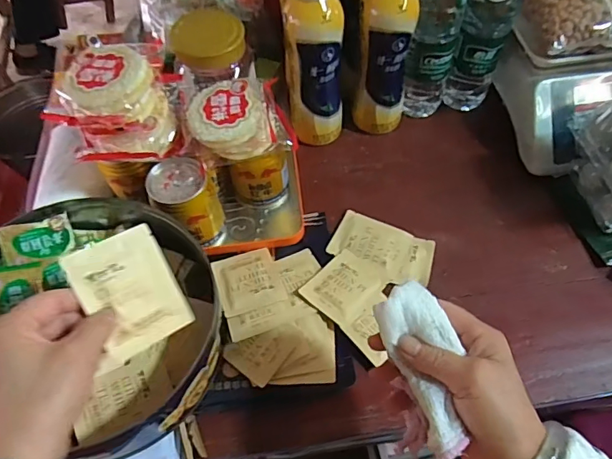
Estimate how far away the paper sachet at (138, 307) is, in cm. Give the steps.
Edge pixels: (98, 242), (147, 350)
Physical size: about 8.4 cm
Size in pixels = sqrt((147 - 98)^2 + (350 - 242)^2) = 119 px
Focal length: about 470 px
Depth = focal length * physical size / size in pixels = 470 * 8.4 / 119 = 33.2 cm
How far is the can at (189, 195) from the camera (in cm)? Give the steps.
Edge pixels: (149, 170), (223, 229)
Physical size: about 9.7 cm
Size in pixels = sqrt((223 - 149)^2 + (229 - 170)^2) = 95 px
Depth = focal length * physical size / size in pixels = 470 * 9.7 / 95 = 48.0 cm
